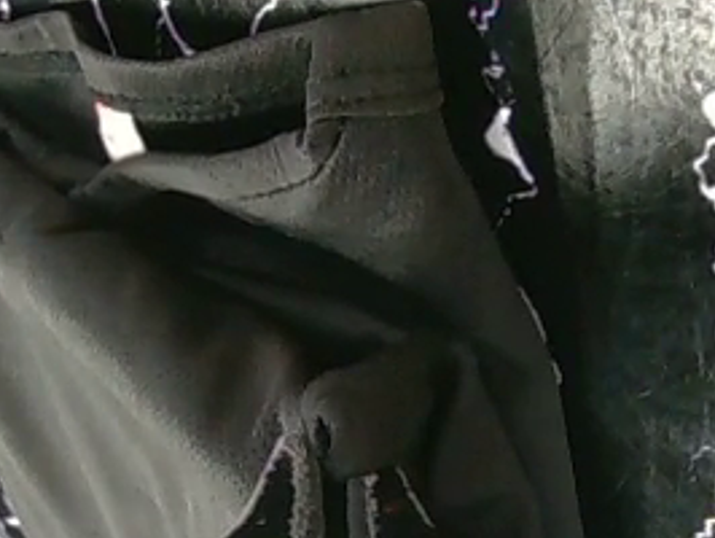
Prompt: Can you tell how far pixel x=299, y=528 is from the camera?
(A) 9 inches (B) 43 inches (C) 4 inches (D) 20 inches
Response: (C) 4 inches

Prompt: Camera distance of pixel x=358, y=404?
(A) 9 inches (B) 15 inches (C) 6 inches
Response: (C) 6 inches

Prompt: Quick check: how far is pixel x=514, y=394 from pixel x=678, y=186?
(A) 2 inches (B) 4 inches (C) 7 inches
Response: (A) 2 inches

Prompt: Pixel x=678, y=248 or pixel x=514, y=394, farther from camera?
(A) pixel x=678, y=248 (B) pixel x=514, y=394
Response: (B) pixel x=514, y=394

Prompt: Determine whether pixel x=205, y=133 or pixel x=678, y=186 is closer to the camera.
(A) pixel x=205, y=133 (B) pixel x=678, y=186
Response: (B) pixel x=678, y=186

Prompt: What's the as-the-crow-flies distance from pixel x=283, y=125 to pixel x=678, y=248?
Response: 3 inches

